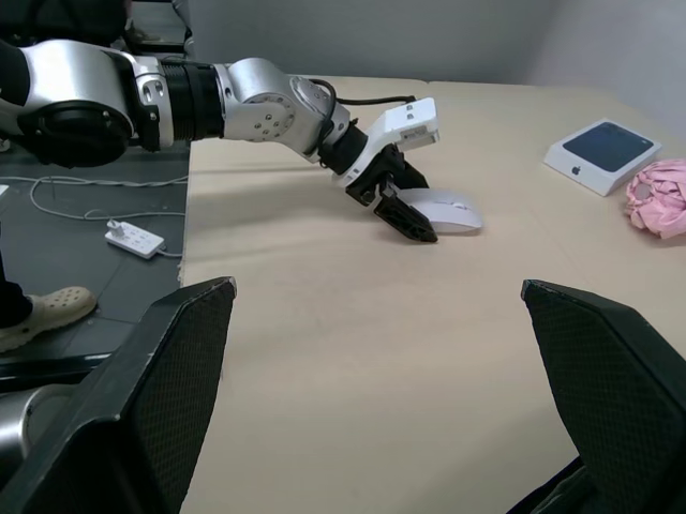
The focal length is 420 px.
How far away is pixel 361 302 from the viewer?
345 millimetres

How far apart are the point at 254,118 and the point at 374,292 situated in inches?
6.87

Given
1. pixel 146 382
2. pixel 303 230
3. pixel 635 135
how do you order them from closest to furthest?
pixel 146 382, pixel 303 230, pixel 635 135

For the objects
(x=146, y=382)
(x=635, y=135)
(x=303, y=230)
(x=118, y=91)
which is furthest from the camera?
(x=635, y=135)

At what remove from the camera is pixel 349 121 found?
0.392 meters

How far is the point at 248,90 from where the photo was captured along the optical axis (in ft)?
1.065

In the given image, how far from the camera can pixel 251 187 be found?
425mm

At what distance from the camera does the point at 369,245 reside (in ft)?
1.293

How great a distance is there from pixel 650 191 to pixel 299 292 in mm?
427

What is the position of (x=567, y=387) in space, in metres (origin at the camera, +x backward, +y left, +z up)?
(-0.084, -0.045, -0.027)

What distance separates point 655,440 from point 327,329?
267mm

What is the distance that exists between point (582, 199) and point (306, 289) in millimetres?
384

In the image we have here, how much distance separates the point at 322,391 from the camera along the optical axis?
0.924ft

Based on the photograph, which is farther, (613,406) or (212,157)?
(212,157)

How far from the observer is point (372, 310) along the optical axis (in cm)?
34.1

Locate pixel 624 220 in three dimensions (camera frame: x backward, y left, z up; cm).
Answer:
(-50.0, -33.9, 4.3)

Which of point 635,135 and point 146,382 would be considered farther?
point 635,135

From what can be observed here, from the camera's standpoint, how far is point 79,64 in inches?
10.66

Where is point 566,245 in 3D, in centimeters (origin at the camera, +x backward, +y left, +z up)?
(-44.4, -23.7, 1.1)

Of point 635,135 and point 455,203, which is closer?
point 455,203

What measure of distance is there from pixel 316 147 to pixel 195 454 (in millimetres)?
345

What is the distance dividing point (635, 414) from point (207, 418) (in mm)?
74

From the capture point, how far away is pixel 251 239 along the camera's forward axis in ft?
1.229
